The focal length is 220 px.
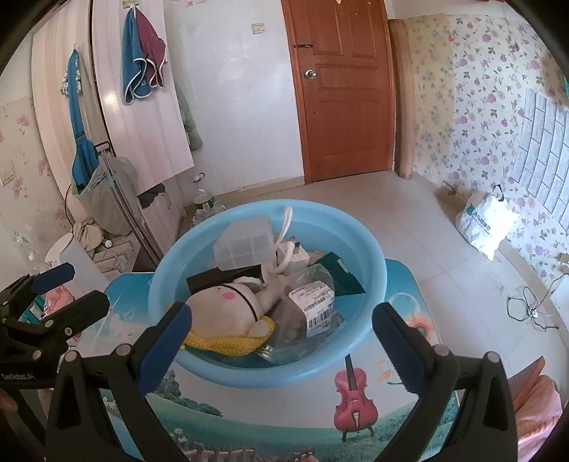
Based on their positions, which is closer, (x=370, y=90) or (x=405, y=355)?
(x=405, y=355)

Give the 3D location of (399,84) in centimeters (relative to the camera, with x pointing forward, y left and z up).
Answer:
(124.0, -95.7, 126.1)

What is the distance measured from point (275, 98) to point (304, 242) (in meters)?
1.377

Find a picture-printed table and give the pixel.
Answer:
(402, 419)

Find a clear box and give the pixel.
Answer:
[245, 245]

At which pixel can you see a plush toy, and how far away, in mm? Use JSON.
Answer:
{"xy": [224, 312], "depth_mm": 172}

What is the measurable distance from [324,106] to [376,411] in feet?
5.517

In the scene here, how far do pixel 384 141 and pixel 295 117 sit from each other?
837mm

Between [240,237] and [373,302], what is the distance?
0.445 ft

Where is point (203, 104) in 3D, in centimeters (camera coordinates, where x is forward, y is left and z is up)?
(118.1, 52.1, 90.2)

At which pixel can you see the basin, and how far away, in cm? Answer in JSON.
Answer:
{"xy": [370, 249], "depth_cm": 21.4}

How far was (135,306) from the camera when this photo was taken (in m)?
0.302

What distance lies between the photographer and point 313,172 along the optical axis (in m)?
1.684

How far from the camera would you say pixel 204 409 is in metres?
0.175

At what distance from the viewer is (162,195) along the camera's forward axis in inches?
43.20

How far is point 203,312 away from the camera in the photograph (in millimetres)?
171

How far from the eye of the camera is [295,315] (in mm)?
171

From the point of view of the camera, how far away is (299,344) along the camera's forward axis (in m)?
0.177

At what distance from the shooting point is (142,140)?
711 millimetres

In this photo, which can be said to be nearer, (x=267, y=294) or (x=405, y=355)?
(x=405, y=355)

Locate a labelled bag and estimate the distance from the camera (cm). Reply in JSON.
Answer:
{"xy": [313, 312], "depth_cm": 16.8}
